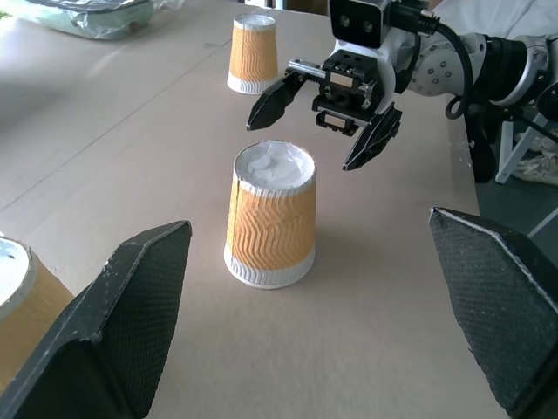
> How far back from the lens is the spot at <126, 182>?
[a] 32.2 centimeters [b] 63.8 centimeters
a
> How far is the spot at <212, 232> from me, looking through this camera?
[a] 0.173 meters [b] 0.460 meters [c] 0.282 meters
c
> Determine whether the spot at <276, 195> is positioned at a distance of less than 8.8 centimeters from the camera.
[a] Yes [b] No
b
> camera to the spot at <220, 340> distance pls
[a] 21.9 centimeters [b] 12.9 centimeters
a
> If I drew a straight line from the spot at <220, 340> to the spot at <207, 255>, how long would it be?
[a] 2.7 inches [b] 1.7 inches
a
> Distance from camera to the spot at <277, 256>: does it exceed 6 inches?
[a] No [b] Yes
b
